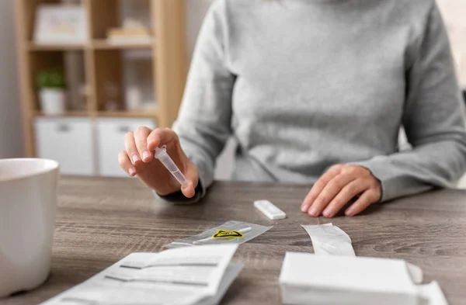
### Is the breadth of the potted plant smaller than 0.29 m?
Yes

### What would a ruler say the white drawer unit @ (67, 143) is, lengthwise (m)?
0.42 m

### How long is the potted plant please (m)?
0.24 m

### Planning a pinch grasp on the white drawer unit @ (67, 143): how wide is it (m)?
0.30 m

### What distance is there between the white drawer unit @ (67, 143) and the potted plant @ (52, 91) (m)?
0.30 m

